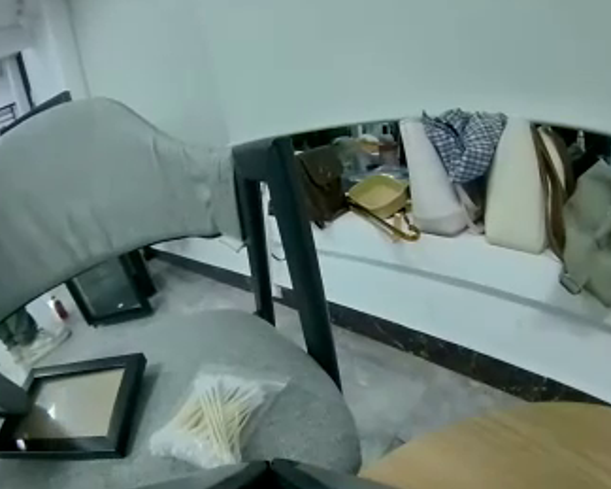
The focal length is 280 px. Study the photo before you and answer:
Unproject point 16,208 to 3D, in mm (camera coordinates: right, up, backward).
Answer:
(-428, 83, -317)

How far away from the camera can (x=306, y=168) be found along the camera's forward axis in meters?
0.777

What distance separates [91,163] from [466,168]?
655mm

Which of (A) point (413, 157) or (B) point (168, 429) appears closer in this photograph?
(B) point (168, 429)

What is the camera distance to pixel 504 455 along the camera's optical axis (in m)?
0.132

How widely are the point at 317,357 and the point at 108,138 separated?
432mm

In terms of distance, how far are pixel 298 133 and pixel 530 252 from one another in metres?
0.827

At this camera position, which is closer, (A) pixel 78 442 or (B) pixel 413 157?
(A) pixel 78 442

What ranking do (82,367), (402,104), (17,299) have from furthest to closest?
(402,104), (17,299), (82,367)

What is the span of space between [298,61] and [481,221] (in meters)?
0.762

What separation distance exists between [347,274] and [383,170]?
337 mm

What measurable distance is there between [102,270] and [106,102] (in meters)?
1.071

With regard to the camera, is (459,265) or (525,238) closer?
(525,238)

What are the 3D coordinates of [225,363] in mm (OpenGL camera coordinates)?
(-80, -117, -260)

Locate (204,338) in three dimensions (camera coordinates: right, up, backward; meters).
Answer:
(-0.119, -0.109, -0.311)

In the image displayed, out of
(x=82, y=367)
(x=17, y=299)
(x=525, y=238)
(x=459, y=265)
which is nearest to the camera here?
(x=82, y=367)

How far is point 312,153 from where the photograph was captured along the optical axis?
2.635 feet

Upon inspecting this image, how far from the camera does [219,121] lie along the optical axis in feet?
4.224

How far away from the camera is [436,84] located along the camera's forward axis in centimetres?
71.3

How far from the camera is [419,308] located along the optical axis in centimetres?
74.0

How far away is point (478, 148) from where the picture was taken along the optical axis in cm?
53.5

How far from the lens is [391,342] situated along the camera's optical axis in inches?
33.61

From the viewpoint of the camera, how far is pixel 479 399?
0.640m
